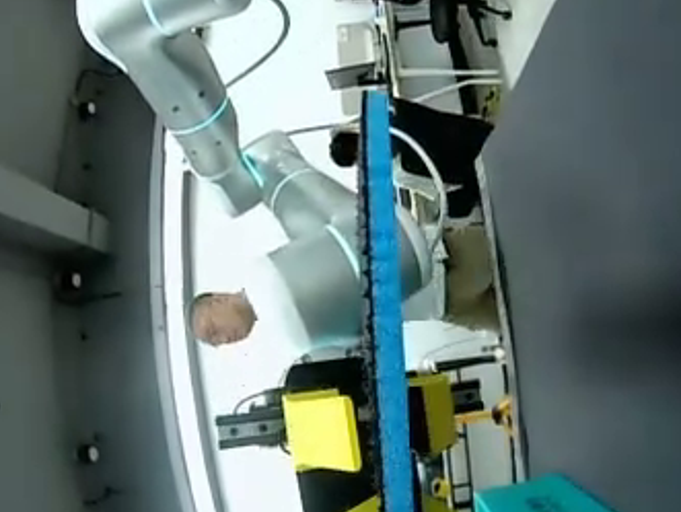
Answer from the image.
### Compute the depth difference, pixel 258,212 minus pixel 498,282.
[1] 1792 millimetres [2] 2516 millimetres [3] 4962 millimetres [4] 3534 millimetres
[2] 2516 millimetres

### Depth of pixel 400,21 from the viewer?
[1] 3109 millimetres [2] 1734 millimetres
[1] 3109 millimetres

### How far into the scene is pixel 138,204, counting from the camera?
[1] 1544 millimetres [2] 3211 millimetres [3] 6679 millimetres
[2] 3211 millimetres

### Along the camera's depth axis, how much farther is pixel 546,418 than pixel 575,449?
[1] 73 millimetres [2] 44 millimetres [3] 121 millimetres [4] 202 millimetres
[3] 121 millimetres

### Work out how far pixel 651,377 is from the camera's viewpoint.
[1] 624 millimetres [2] 355 millimetres
[2] 355 millimetres

### Pixel 498,282 from pixel 400,21, distance?
[1] 6115 millimetres [2] 2944 millimetres [3] 1417 millimetres
[2] 2944 millimetres

### Measure the straight-line distance from pixel 575,449 to pixel 651,377.
[1] 256 millimetres [2] 724 millimetres [3] 152 millimetres [4] 430 millimetres
[1] 256 millimetres

